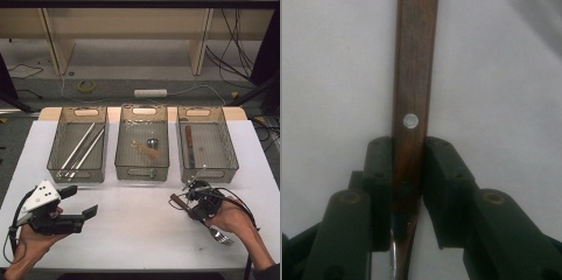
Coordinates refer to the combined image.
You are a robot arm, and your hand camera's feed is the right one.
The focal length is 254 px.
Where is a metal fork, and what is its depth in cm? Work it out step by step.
Location: (413, 111)
Opposite edges: (392, 138), (424, 140)
Apparent size = √((424 − 392)² + (140 − 138)²) = 32 px
True size ≈ 1.1 cm
Distance = focal length × true size ÷ apparent size = 254 × 1.1 ÷ 32 = 8.7 cm
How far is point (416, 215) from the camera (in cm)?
9.4
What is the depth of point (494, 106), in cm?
10.8
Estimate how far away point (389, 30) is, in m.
0.107
